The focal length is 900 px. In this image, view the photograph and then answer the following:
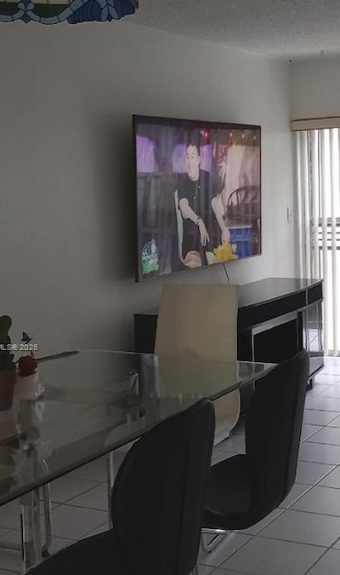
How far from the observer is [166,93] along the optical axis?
5.75m

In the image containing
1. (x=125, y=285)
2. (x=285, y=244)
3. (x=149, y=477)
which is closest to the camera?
(x=149, y=477)

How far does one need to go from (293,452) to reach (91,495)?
5.28 ft

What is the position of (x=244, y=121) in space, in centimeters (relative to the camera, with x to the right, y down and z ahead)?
(56, -123, 681)

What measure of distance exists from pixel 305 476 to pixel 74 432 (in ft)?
7.13

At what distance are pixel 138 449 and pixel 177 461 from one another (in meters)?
0.16

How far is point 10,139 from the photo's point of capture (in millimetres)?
4405

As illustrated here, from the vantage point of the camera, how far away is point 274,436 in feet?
9.13

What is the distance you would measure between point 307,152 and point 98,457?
18.6 ft

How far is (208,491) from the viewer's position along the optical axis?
9.98ft

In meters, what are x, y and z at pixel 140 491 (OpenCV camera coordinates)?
(-0.07, 0.48, 2.11)

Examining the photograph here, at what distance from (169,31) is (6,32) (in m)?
1.61

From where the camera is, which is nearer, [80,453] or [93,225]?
[80,453]

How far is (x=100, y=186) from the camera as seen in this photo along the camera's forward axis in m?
5.09

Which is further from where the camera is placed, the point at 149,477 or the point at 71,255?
the point at 71,255

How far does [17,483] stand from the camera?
2126 mm

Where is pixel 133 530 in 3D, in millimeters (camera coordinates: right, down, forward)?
(-88, 576, 2116)

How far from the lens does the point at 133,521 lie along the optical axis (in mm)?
2111

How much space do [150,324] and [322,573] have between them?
2207mm

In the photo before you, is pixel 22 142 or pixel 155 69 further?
pixel 155 69

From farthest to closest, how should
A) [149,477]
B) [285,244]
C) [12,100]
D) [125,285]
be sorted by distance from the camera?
[285,244] > [125,285] > [12,100] > [149,477]

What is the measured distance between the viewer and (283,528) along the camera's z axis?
149 inches

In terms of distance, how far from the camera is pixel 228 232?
6332 millimetres
